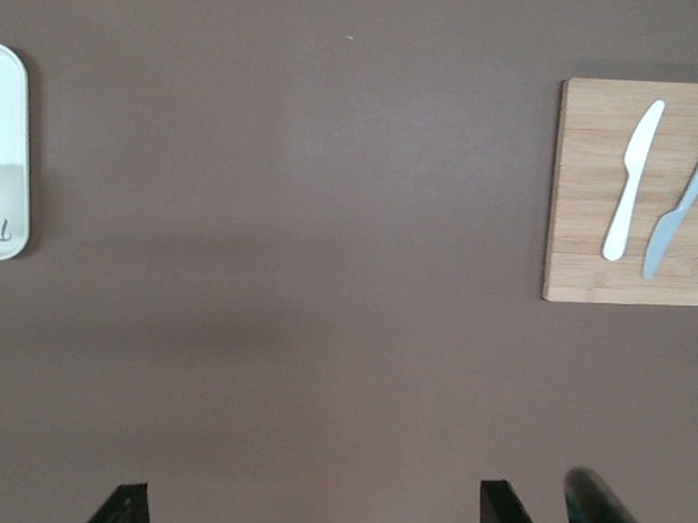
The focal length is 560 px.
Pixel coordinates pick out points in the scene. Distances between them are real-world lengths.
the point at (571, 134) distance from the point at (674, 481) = 44.7 cm
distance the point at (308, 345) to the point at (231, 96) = 28.2 cm
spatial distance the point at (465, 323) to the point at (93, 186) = 43.3 cm
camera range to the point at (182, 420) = 64.1 cm
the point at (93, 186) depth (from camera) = 60.1 cm
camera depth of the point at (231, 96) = 59.3 cm
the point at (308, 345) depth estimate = 63.4 cm
